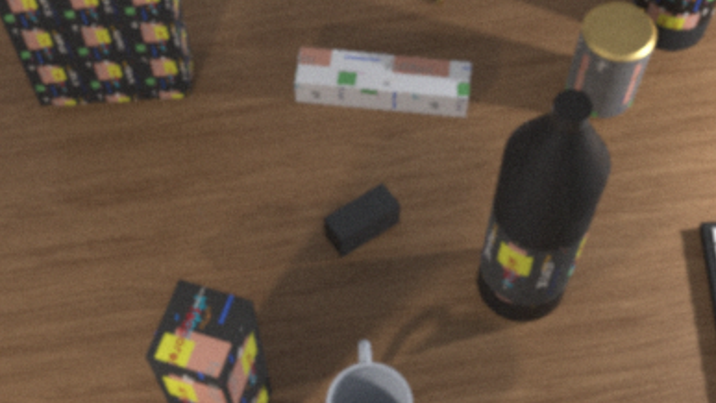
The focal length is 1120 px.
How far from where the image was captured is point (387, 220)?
112.6cm

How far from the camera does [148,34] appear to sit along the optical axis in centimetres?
112.6

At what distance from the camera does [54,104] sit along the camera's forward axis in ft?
3.997

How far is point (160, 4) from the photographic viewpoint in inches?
42.85

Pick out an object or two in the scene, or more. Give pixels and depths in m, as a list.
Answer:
- can [611,56]: 1.116 m
- box [91,12]: 1.090 m
- block [361,220]: 1.105 m

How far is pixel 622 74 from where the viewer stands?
1136 mm
